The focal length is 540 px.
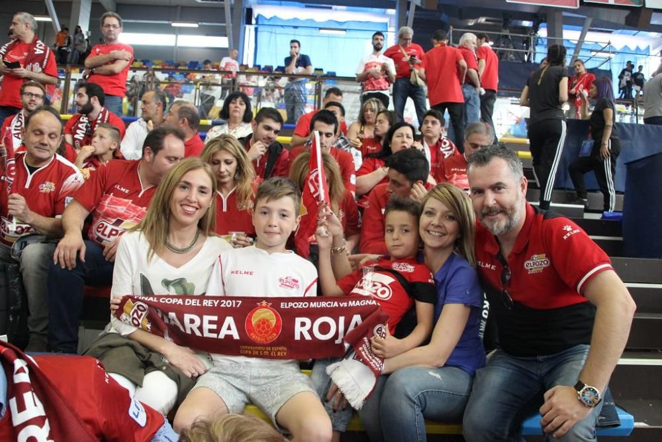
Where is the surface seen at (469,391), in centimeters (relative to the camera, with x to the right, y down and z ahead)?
(59, 73, 231)

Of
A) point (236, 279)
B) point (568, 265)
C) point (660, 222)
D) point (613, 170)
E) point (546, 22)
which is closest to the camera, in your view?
point (568, 265)

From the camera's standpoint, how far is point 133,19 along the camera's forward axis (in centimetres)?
2052

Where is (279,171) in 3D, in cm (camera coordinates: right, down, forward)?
(-43, -41, 446)

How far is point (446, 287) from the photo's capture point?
8.05 ft

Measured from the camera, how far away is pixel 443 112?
6.84 m

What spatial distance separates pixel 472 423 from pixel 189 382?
3.84ft

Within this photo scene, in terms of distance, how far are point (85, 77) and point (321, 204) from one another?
16.0ft

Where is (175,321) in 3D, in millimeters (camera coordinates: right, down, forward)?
(-681, 439, 2381)

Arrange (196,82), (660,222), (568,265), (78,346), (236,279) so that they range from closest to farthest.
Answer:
(568,265)
(236,279)
(78,346)
(660,222)
(196,82)

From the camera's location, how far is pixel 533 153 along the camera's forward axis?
19.7 feet

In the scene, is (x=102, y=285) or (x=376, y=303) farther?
(x=102, y=285)

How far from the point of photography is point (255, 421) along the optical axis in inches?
41.5

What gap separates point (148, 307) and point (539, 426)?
1.73m

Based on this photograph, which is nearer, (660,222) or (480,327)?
(480,327)

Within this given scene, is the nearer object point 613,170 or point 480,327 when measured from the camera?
point 480,327

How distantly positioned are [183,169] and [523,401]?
186 cm

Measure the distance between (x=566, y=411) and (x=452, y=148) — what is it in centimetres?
366

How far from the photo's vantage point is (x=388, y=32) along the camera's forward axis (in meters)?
18.2

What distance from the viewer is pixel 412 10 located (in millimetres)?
17547

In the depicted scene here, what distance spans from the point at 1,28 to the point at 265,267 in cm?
2235

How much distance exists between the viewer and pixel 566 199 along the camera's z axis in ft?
21.0

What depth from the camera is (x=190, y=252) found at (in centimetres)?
262
